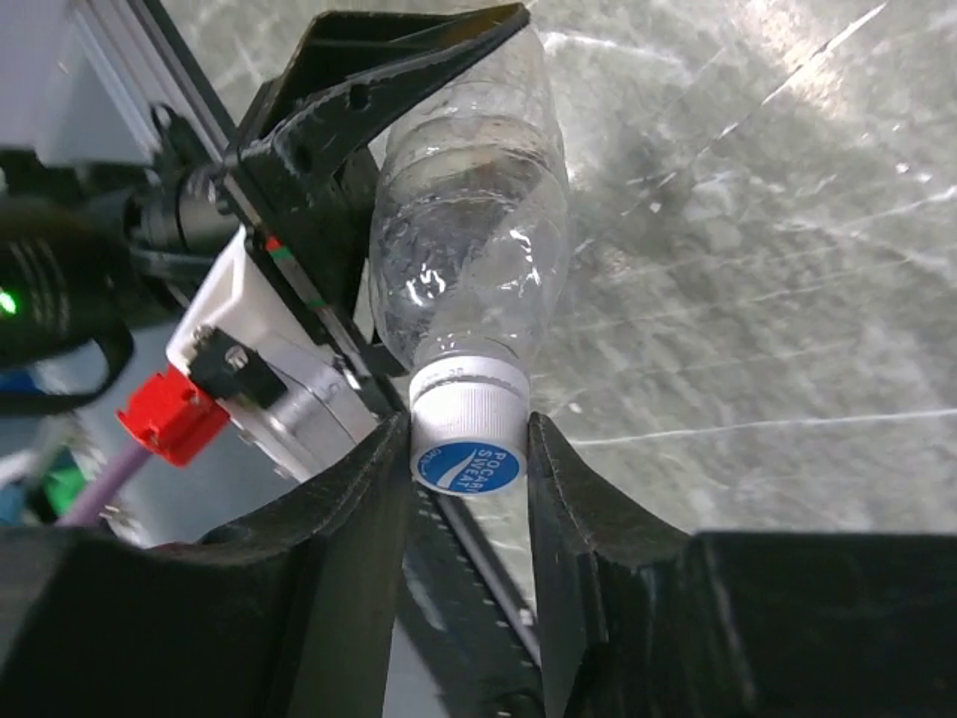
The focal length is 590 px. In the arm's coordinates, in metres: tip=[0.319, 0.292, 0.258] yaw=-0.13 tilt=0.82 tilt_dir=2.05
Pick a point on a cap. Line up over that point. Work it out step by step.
Cap: at (467, 434)
Where the gripper would land: (468, 428)
Offset right in the image ≈ 0.010 m
Offset up in the image ≈ 0.005 m
Image right, in the arm's axes = (cos(yaw), sin(yaw)) = (cos(-0.13), sin(-0.13)) = (0.992, -0.130)
Image up, in the arm's axes = (-sin(yaw), cos(yaw)) = (0.130, 0.992)
Move = offset right × image right + offset up × image up = 0.010 × (0.992, -0.130) + 0.005 × (0.130, 0.992) = (0.011, 0.004) m
Goal = tip + move = (0.319, 0.292) + (0.011, 0.004) = (0.330, 0.296) m
Length of the move = √(0.011² + 0.004²) = 0.012 m
Lined up before the move (within 0.02 m)? 0.012 < 0.02, so yes
